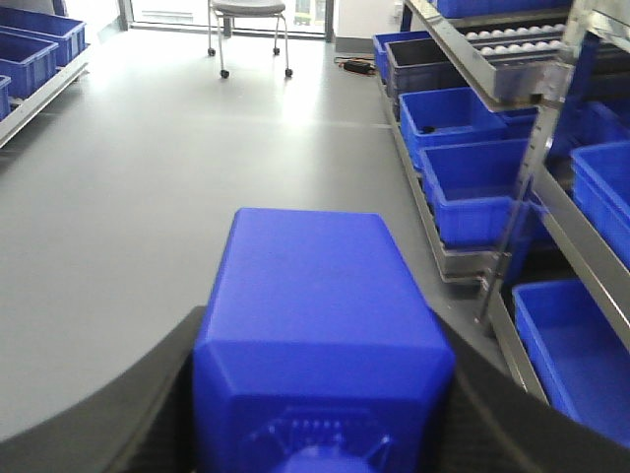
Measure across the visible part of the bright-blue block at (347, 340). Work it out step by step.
Physical size ≈ 4.5 cm
Endpoints: (197, 340), (445, 340)
Size in the image = 445 - 197 = 248 px
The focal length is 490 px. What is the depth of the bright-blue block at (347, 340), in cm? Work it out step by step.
Depth = focal length · physical size / size in the image = 490 · 4.5 / 248 = 8.9 cm
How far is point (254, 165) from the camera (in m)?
2.264
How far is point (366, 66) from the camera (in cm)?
342.9
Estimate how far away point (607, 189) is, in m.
0.870
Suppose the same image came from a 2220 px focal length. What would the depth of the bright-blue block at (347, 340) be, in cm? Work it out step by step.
Depth = focal length · physical size / size in the image = 2220 · 4.5 / 248 = 40.3 cm
